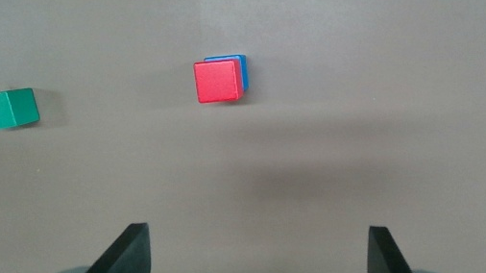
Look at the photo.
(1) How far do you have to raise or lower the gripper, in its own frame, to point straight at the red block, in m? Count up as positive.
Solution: 0.052
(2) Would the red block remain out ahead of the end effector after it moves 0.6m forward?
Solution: No
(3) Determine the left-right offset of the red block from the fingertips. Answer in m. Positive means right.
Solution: -0.067
